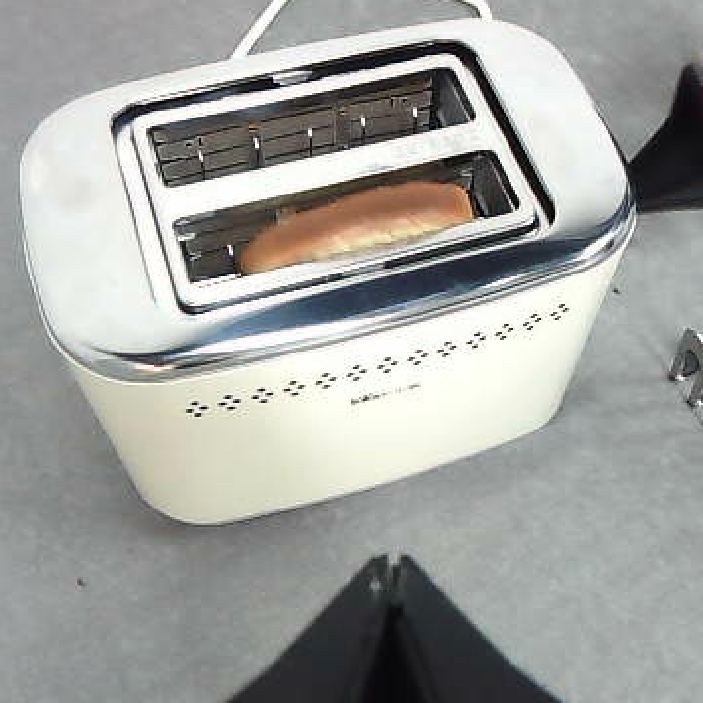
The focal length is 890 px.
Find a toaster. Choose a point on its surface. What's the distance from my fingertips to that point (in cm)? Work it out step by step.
Where the fingertips would meet: at (389, 585), depth ≈ 13.3 cm
Toaster: at (311, 382), depth ≈ 36.0 cm
Ahead = object depth - fingertip depth = 36.0 - 13.3 = 22.7 cm
Right of the fingertips ≈ -3.2 cm
Down from the fingertips ≈ -3.6 cm
Total distance = sqrt(ahead^2 + right^2 + down^2) = sqrt(22.7^2 + (-3.2)^2 + (-3.6)^2) = 23.2 cm
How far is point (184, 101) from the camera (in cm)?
38.8
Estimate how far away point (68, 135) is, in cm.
37.1
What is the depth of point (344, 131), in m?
0.420
